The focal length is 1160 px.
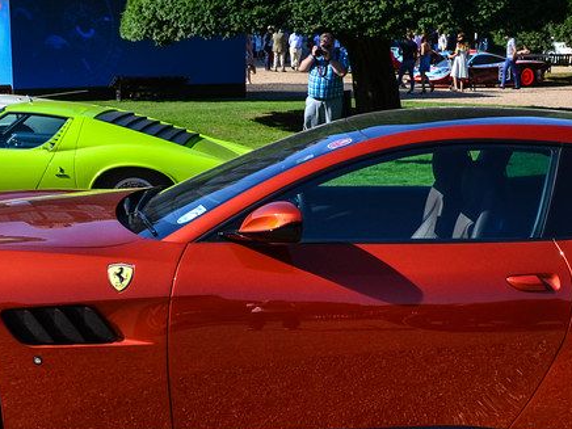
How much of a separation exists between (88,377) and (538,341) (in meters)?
1.68

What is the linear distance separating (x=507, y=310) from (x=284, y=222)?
2.91 ft

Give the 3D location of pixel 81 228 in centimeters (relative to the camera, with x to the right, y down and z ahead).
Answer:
(-82, 6, 472)

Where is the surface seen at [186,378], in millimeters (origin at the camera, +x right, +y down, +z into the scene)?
(-369, 611, 4315)

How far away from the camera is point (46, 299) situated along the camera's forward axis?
4347 mm

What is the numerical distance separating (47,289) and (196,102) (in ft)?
75.0

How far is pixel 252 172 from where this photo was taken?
15.8ft

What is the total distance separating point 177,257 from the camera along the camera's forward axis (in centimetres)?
439

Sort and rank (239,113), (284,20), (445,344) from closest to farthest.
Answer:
1. (445,344)
2. (284,20)
3. (239,113)

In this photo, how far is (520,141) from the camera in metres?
4.58

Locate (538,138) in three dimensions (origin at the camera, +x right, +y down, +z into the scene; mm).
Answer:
(998, -300, 4588)

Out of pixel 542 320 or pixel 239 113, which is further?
pixel 239 113

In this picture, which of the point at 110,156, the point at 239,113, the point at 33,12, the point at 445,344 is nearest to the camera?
the point at 445,344

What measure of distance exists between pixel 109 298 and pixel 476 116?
5.68 feet

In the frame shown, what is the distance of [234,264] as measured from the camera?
4.35 meters

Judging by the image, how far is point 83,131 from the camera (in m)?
10.2

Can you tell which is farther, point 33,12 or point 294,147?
point 33,12

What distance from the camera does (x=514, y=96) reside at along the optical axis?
106ft

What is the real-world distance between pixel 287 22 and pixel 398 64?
808 inches

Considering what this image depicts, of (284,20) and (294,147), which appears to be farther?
(284,20)

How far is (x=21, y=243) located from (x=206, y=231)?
0.74 metres

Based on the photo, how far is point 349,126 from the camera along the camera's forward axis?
5.10 metres

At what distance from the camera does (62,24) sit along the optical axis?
28081 millimetres
